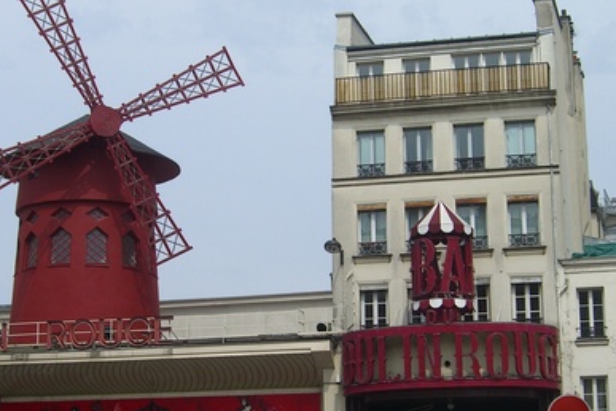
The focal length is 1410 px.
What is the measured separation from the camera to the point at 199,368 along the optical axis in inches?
1359

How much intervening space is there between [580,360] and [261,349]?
757cm

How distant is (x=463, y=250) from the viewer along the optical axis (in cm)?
3246

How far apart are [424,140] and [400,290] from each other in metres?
3.83

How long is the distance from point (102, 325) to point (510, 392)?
402 inches

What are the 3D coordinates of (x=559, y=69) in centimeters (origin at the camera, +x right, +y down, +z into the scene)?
(636, -344, 3565)

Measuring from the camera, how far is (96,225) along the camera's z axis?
120 ft

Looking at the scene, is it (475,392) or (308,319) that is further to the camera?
(308,319)

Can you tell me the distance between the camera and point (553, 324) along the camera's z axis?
3320 centimetres

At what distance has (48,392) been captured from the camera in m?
35.7

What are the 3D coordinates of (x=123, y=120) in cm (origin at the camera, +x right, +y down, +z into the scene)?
(-488, -225, 3722)

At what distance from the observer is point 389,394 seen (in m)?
33.1

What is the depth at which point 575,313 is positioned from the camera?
33.3 meters

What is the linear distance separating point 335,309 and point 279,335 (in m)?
1.70

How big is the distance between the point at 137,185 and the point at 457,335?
10.00 m

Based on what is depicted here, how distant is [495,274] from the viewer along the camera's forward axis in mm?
33881

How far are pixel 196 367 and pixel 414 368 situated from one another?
567cm

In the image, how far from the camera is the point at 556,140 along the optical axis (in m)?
34.3

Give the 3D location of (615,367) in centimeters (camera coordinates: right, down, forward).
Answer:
(717, 377, 3273)
